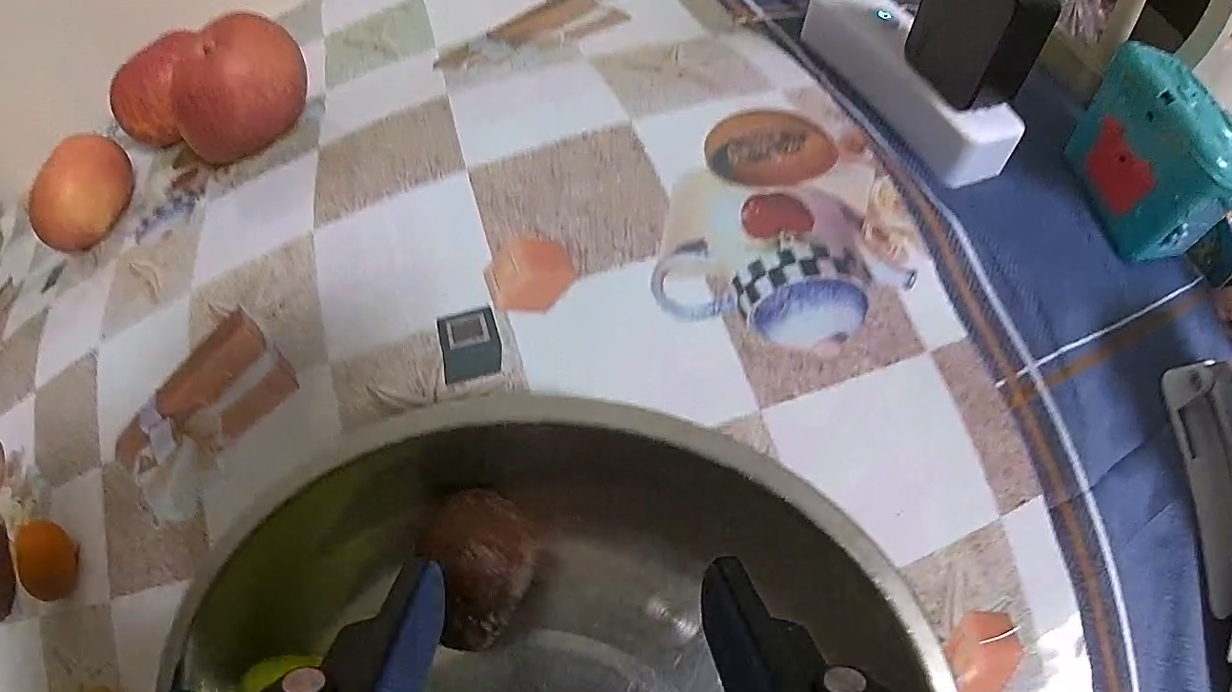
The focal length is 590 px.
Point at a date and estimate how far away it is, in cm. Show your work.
Position in the image: (477, 576)
Endpoints: (419, 543), (525, 596)
Size in pixels = sqrt((525 - 419)^2 + (596 - 543)^2) = 119 px
Actual size: about 3.2 cm
Distance = focal length * actual size / size in pixels = 590 * 3.2 / 119 = 15.9 cm
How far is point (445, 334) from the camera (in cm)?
19.4
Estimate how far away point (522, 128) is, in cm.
21.3
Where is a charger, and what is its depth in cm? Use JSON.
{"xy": [914, 61], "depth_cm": 17.8}
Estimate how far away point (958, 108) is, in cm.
17.2
